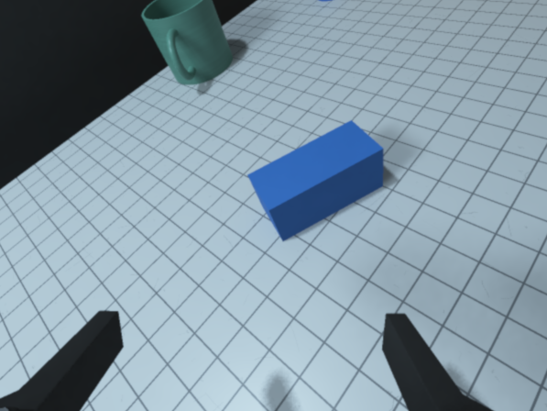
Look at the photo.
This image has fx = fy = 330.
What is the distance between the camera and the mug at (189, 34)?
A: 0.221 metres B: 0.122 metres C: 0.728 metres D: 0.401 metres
D
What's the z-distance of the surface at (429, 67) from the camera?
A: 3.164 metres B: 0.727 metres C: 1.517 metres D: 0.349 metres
D
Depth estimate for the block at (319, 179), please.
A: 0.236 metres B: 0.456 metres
A
